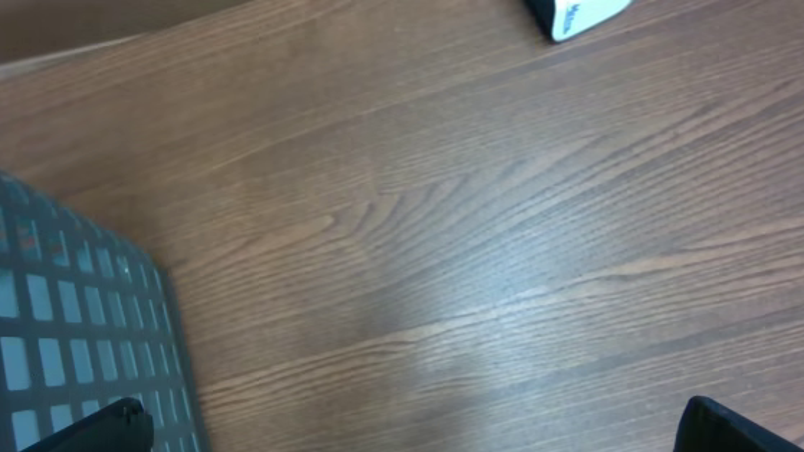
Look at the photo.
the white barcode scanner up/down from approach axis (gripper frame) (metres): 0.080 up
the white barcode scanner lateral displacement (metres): 0.151 right
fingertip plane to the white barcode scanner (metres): 0.406
